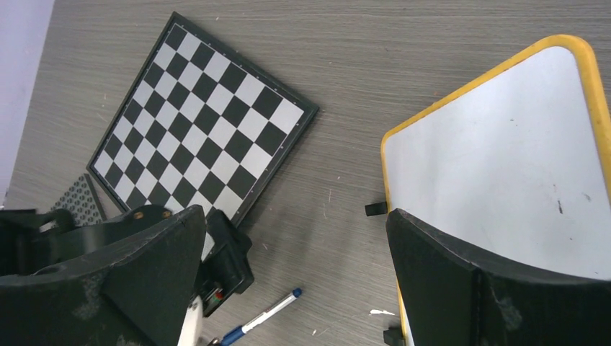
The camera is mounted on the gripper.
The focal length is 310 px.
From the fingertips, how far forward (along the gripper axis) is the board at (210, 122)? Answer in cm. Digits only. 27.1
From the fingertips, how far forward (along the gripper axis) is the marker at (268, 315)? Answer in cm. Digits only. 4.0
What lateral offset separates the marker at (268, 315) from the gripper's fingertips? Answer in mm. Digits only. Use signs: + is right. -40
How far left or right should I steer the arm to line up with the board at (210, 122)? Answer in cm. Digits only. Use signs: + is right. -12.9
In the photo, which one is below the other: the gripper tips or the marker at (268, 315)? the marker at (268, 315)
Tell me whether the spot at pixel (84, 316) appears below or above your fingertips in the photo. below
